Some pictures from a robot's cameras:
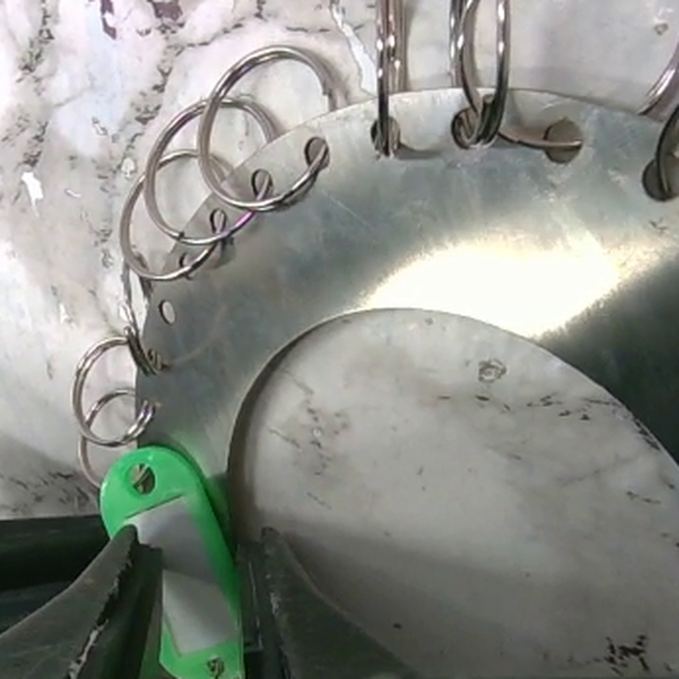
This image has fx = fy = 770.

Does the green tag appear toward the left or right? left
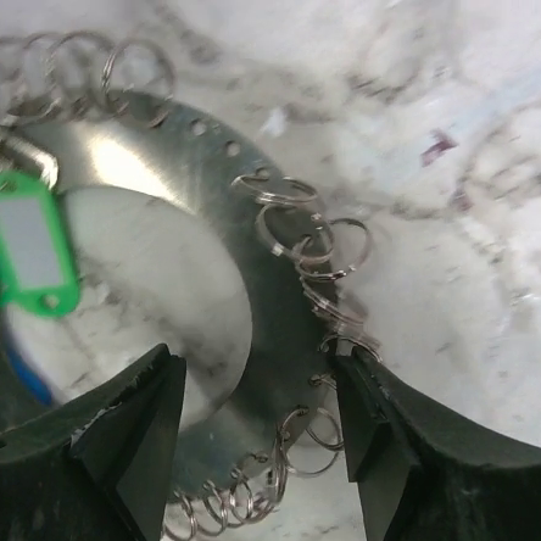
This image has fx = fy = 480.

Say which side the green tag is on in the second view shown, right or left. left
